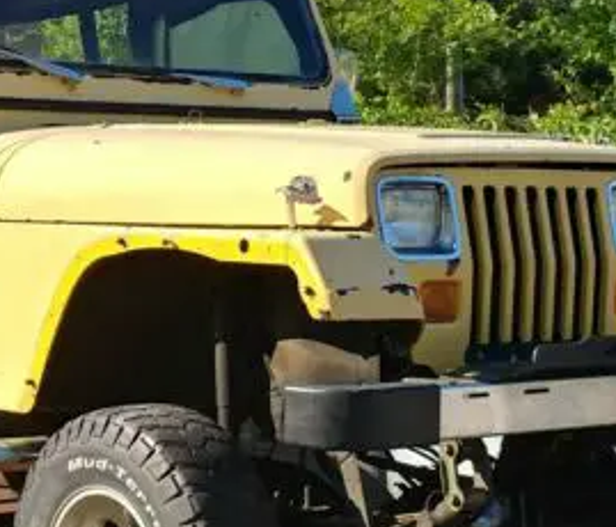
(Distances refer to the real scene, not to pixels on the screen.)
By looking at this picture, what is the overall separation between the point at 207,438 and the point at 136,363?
872 millimetres

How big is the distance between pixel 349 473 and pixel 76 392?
1.10m

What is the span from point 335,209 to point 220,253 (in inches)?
11.4

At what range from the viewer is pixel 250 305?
437 cm

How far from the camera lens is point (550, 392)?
403 centimetres

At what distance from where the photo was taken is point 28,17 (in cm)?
541

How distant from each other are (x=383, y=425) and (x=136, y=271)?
105 centimetres

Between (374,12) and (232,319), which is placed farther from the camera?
(374,12)

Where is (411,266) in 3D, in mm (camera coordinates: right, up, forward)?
(230, -8, 4000)

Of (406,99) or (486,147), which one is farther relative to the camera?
(406,99)

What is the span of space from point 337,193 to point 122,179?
25.7 inches

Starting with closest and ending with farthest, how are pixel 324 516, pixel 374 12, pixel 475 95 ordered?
pixel 324 516 → pixel 374 12 → pixel 475 95

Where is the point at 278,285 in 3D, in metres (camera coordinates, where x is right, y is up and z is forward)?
(-0.07, -0.05, 4.28)

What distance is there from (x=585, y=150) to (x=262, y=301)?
0.90 m

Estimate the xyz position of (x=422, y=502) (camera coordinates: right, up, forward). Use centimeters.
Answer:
(30, -64, 474)

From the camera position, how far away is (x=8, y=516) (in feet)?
20.6

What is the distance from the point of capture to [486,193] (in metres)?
4.25

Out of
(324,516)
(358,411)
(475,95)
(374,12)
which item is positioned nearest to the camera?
(358,411)

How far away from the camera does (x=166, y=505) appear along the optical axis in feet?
12.7

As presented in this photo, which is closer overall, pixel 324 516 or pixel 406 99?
pixel 324 516

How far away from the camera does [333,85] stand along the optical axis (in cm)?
598

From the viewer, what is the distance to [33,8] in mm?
5424

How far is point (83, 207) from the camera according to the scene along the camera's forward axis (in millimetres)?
4377
